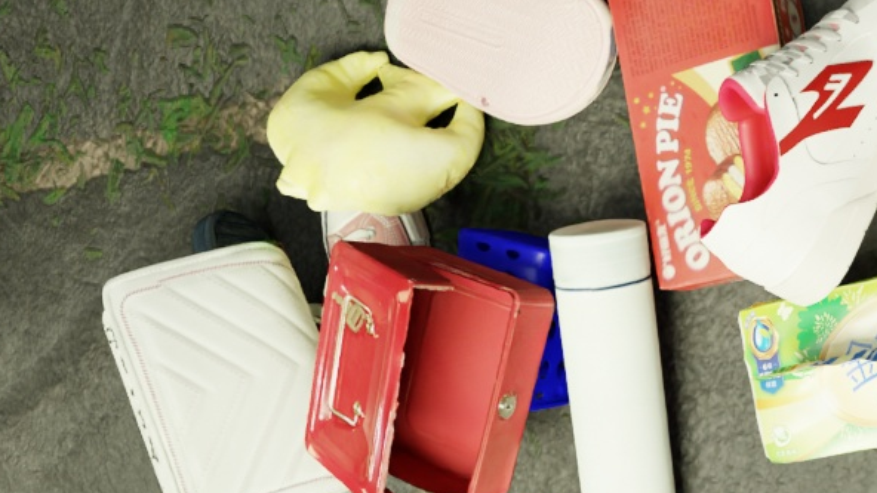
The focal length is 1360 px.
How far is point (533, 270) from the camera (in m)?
0.929
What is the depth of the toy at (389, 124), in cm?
100.3
